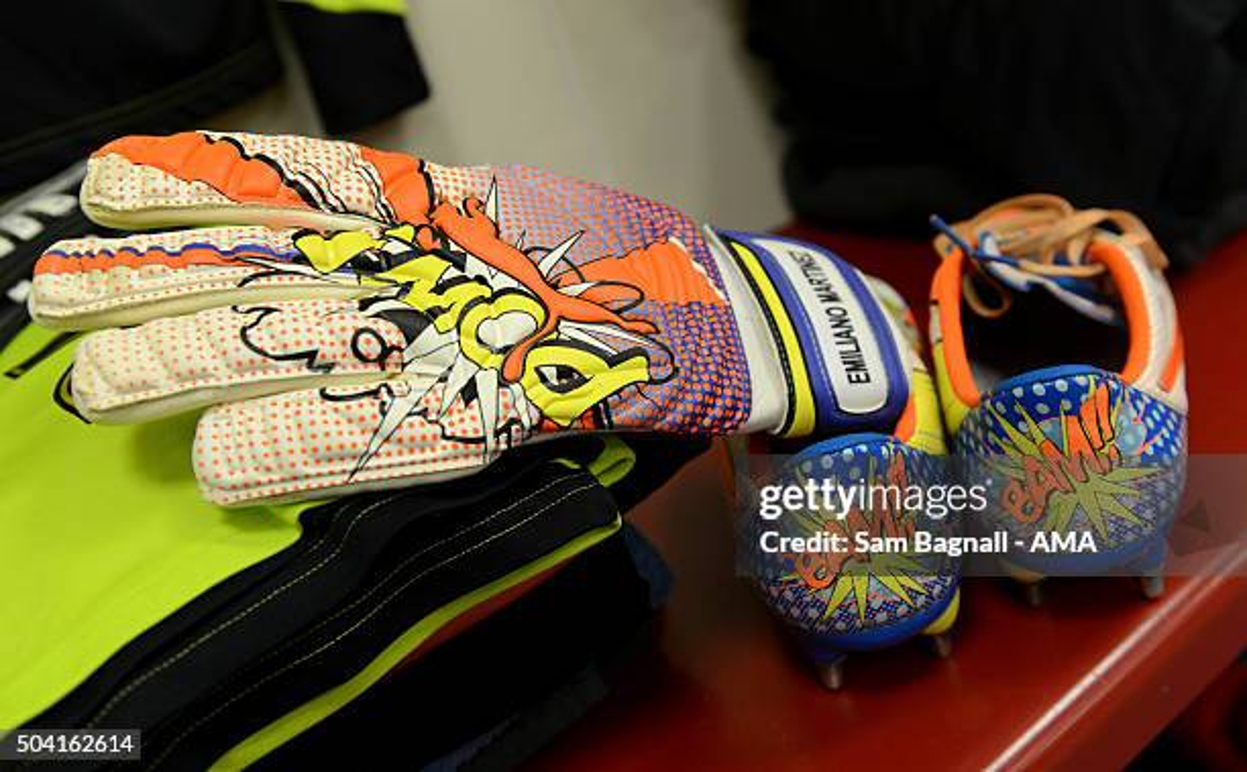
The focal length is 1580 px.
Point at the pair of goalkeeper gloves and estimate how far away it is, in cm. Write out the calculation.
Pixel: (479, 337)
Endpoints: (47, 255), (936, 434)
Size in pixels = √((936 - 47)² + (434 - 255)²) = 907 px
Physical size ≈ 27.8 cm
Distance from the camera = focal length × physical size / size in pixels = 1580 × 27.8 / 907 = 48.4 cm
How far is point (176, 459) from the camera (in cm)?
48.4
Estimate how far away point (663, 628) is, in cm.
58.3
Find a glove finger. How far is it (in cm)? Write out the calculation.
Pixel: (239, 357)
Endpoints: (72, 381), (418, 328)
Size in pixels = √((418 - 72)² + (381 - 328)²) = 350 px
Physical size ≈ 10.0 cm
Distance from the camera = focal length × physical size / size in pixels = 1580 × 10.0 / 350 = 45.1 cm
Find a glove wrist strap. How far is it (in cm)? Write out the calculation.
Pixel: (814, 337)
Endpoints: (744, 233), (873, 428)
Size in pixels = √((873 - 744)² + (428 - 233)²) = 234 px
Physical size ≈ 7.9 cm
Distance from the camera = focal length × physical size / size in pixels = 1580 × 7.9 / 234 = 53.3 cm
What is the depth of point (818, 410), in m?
0.522
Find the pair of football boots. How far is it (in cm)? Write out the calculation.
Pixel: (979, 436)
Endpoints: (783, 620), (1162, 261)
Size in pixels = √((1162 - 783)² + (620 - 261)²) = 522 px
Physical size ≈ 17.0 cm
Distance from the camera = focal length × physical size / size in pixels = 1580 × 17.0 / 522 = 51.5 cm
